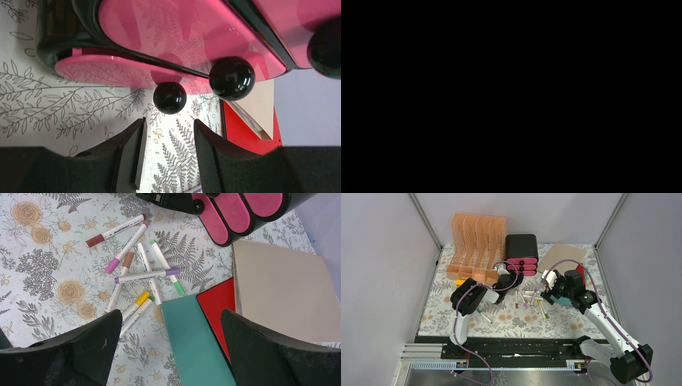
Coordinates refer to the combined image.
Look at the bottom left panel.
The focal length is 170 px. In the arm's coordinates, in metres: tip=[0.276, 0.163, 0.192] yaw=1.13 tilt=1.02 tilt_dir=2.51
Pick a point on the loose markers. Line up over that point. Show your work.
Loose markers: at (146, 262)
Going straight down, the gripper lands at: (143, 312)
Gap right in the picture ≈ 0.003 m
Gap up in the picture ≈ 0.093 m
Picture right, in the arm's axes = (cos(yaw), sin(yaw)) = (cos(1.13), sin(1.13)) = (0.427, 0.904)
Picture up, in the arm's axes = (-sin(yaw), cos(yaw)) = (-0.904, 0.427)
Move = gap right · picture right + gap up · picture up = 0.003 · (0.427, 0.904) + 0.093 · (-0.904, 0.427) = (-0.083, 0.042) m
New position = tip + move = (0.276, 0.163) + (-0.083, 0.042) = (0.193, 0.205) m
Length of the move = √((-0.083)² + 0.042²) = 0.093 m
Lined up before the move (within 0.02 m)? 0.093 ≥ 0.02, so no
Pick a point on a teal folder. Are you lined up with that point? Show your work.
Teal folder: at (193, 341)
Going straight down, the gripper lands at: (143, 312)
Gap right in the picture ≈ 0.101 m
Gap up in the picture ≈ -0.059 m
Picture right, in the arm's axes = (cos(yaw), sin(yaw)) = (cos(1.13), sin(1.13)) = (0.427, 0.904)
Picture up, in the arm's axes = (-sin(yaw), cos(yaw)) = (-0.904, 0.427)
Move = gap right · picture right + gap up · picture up = 0.101 · (0.427, 0.904) + (-0.059) · (-0.904, 0.427) = (0.096, 0.066) m
New position = tip + move = (0.276, 0.163) + (0.096, 0.066) = (0.372, 0.229) m
Length of the move = √(0.096² + 0.066²) = 0.116 m
Lined up (within 0.02 m)? 0.116 ≥ 0.02, so no
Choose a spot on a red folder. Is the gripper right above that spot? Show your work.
Red folder: at (217, 301)
Going straight down, the gripper lands at: (143, 312)
Gap right in the picture ≈ 0.155 m
Gap up in the picture ≈ 0.021 m
Picture right, in the arm's axes = (cos(yaw), sin(yaw)) = (cos(1.13), sin(1.13)) = (0.427, 0.904)
Picture up, in the arm's axes = (-sin(yaw), cos(yaw)) = (-0.904, 0.427)
Move = gap right · picture right + gap up · picture up = 0.155 · (0.427, 0.904) + 0.021 · (-0.904, 0.427) = (0.047, 0.149) m
New position = tip + move = (0.276, 0.163) + (0.047, 0.149) = (0.323, 0.312) m
Length of the move = √(0.047² + 0.149²) = 0.156 m
Lined up (within 0.02 m)? 0.156 ≥ 0.02, so no
